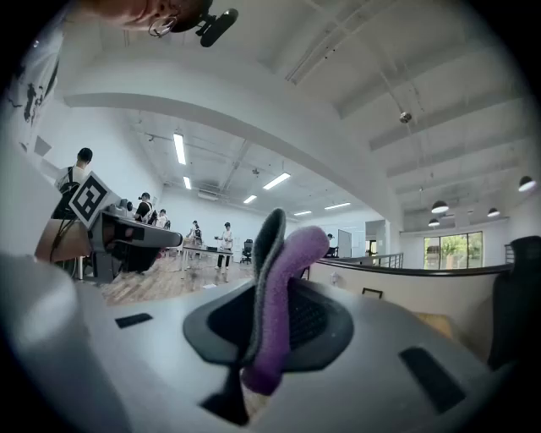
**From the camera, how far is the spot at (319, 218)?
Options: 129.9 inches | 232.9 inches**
232.9 inches

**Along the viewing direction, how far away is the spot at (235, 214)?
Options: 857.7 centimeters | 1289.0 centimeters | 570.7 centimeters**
570.7 centimeters

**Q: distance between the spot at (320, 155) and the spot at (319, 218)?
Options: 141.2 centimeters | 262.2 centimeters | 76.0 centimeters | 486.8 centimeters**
486.8 centimeters

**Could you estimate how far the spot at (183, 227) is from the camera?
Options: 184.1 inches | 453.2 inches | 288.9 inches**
184.1 inches

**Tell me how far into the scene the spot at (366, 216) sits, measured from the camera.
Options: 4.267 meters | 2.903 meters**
4.267 meters

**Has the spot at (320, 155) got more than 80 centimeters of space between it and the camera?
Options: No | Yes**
Yes

